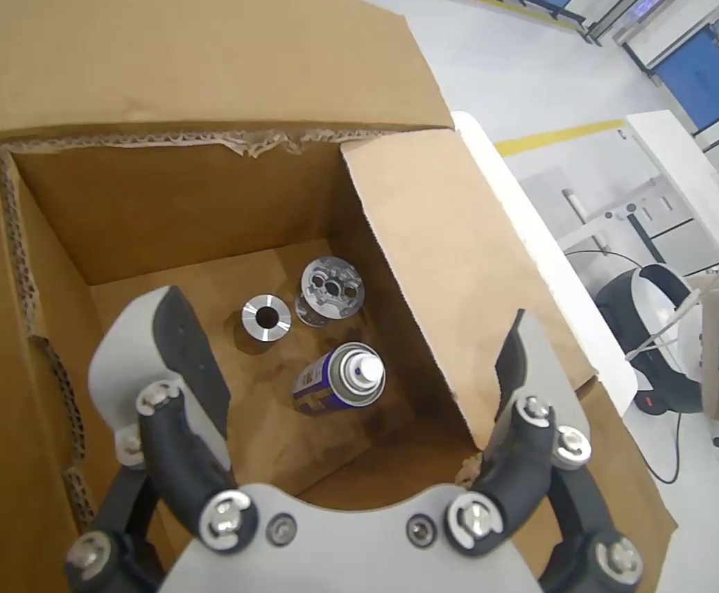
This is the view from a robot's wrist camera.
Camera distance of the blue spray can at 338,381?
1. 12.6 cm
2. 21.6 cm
2.
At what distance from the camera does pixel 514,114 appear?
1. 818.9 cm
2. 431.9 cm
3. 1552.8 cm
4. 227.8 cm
4.
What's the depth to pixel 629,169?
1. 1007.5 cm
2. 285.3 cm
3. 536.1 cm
2.
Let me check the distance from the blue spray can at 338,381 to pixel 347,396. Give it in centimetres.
1.1 cm
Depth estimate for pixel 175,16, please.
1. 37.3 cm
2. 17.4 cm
2.
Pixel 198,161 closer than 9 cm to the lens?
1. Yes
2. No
2.
